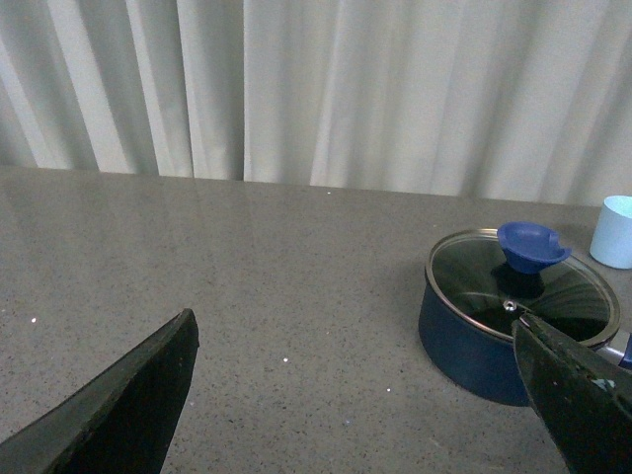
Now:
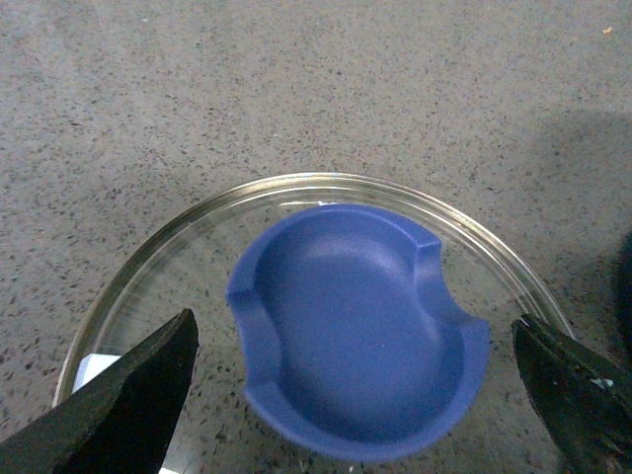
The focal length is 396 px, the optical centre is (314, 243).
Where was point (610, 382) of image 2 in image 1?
on the gripper
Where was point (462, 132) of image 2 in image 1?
[368, 274]
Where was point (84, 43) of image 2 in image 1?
[201, 248]
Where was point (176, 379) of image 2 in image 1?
on the gripper
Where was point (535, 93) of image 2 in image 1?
[399, 255]
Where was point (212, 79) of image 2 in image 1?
[262, 260]
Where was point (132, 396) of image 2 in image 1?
on the gripper
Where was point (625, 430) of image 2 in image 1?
on the gripper
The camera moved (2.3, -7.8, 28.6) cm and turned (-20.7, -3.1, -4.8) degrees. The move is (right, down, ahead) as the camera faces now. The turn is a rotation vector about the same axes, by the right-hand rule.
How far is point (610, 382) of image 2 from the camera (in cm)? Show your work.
Same point in image 1: it moves with the camera, so can't triangulate
Depth by eye: about 7.2 cm
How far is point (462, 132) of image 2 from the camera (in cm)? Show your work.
Same point in image 1: (368, 274)
Lens distortion: small
Without the rotation = (368, 274) rotated by (20.7, 3.1, 4.8) degrees = (396, 133)
Parallax in x = 396 - 462 = -66 px
Pixels from centre = 396 - 314 = 82 px
Depth = (focal length * move right - pixels from centre * move ahead) / parallax = (396 * 2.3 - 82 * 28.6) / (-66) = (910.8 - 2345.2) / (-66) = -1434.4 / (-66) = 21.7 cm
